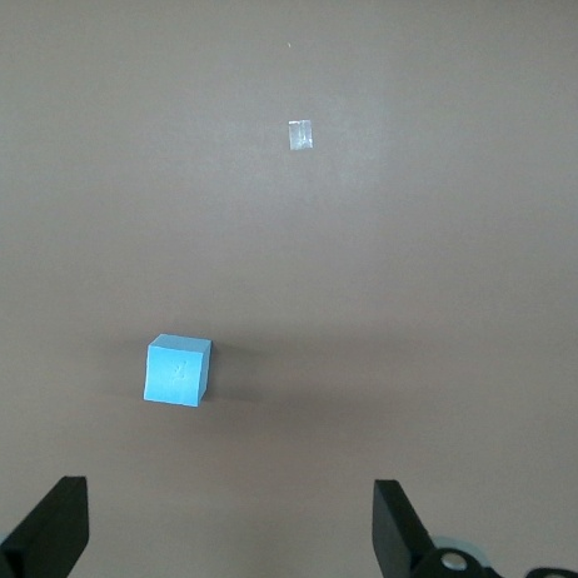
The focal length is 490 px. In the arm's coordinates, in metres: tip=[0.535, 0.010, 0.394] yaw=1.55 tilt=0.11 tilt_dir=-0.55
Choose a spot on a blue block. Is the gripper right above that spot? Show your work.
Blue block: at (177, 374)
Going straight down, the gripper lands at: (273, 296)
Error right in the picture ≈ -0.100 m
Error up in the picture ≈ -0.072 m
Picture right, in the arm's axes = (cos(yaw), sin(yaw)) = (cos(1.55), sin(1.55)) = (0.021, 1.000)
Picture up, in the arm's axes = (-sin(yaw), cos(yaw)) = (-1.000, 0.021)
Move = error right * picture right + error up * picture up = -0.100 * (0.021, 1.000) + (-0.072) * (-1.000, 0.021) = (0.070, -0.102) m
Target = tip + move = (0.535, 0.010) + (0.070, -0.102) = (0.605, -0.092) m
Distance to move = sqrt(0.070^2 + (-0.102)^2) = 0.124 m
Lined up (within 0.02 m)? 0.124 >= 0.02, so no
